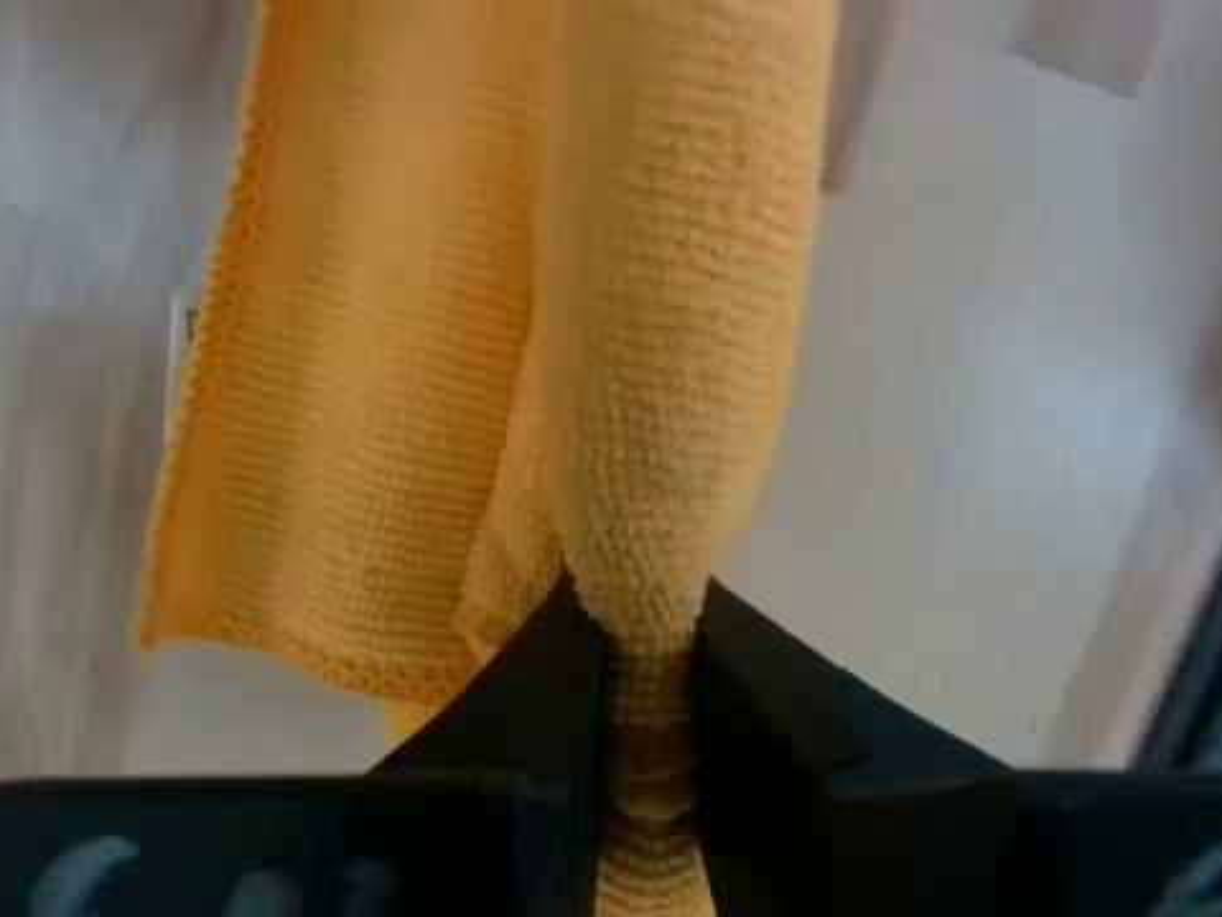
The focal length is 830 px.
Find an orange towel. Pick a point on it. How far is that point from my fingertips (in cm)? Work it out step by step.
Where the fingertips would meet: pixel (631, 611), depth ≈ 11.0 cm
Orange towel: pixel (482, 406), depth ≈ 10.6 cm
Forward = object depth - fingertip depth = 10.6 - 11.0 = -0.4 cm
Right of the fingertips ≈ -1.9 cm
Down from the fingertips ≈ -2.7 cm
Straight-line distance = sqrt(forward^2 + right^2 + down^2) = sqrt((-0.4)^2 + (-1.9)^2 + (-2.7)^2) = 3.3 cm
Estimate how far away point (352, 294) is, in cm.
10.7
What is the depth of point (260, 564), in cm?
11.2
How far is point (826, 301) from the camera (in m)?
0.12
